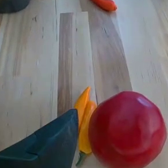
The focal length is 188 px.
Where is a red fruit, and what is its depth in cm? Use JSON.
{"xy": [127, 131], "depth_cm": 14.0}
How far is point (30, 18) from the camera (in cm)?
28.6
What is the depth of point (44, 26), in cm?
27.7
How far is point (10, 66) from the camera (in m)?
0.238
